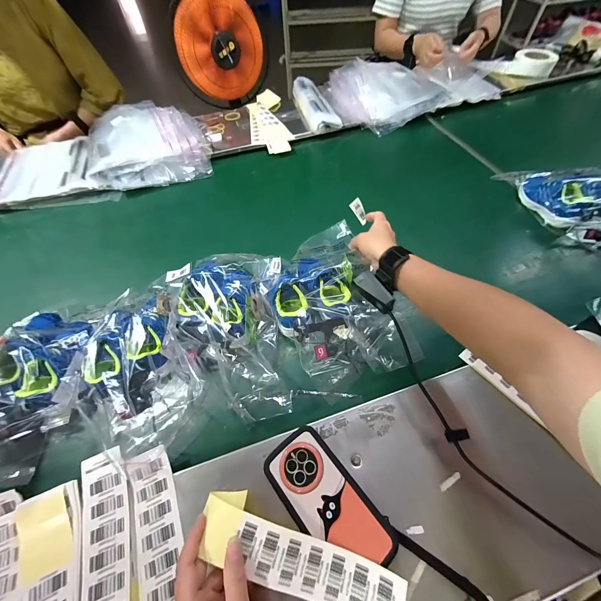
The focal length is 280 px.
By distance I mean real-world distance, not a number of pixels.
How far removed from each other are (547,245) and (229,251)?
0.79 m

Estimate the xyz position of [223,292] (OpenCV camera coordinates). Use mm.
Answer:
(-130, -13, 465)

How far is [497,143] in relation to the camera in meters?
1.22

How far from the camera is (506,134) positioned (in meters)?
1.18

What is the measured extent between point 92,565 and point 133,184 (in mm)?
774

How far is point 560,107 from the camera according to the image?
3.922ft

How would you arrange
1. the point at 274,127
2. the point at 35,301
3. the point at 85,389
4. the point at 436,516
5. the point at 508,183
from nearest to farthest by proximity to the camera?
the point at 85,389
the point at 436,516
the point at 35,301
the point at 508,183
the point at 274,127

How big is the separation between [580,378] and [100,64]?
1.34 metres

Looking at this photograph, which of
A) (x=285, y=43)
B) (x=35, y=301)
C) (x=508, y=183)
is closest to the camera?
(x=35, y=301)

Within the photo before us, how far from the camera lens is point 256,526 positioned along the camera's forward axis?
29.5 cm

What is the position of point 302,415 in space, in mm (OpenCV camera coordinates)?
(3, 177, 419)

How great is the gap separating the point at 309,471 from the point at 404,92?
1085 millimetres

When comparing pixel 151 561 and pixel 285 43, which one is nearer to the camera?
pixel 151 561

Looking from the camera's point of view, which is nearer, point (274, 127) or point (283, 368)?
point (283, 368)

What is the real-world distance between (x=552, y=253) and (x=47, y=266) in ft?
3.69

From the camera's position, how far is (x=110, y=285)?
61.0 cm

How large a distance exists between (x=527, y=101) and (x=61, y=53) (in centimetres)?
162.4

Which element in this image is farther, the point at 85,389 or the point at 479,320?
the point at 85,389

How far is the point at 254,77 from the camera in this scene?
1017 millimetres

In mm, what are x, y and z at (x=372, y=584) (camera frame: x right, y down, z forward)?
(75, 296, 283)

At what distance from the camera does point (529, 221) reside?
0.63 m

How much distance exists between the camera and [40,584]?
307mm

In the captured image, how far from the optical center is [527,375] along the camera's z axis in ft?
0.89
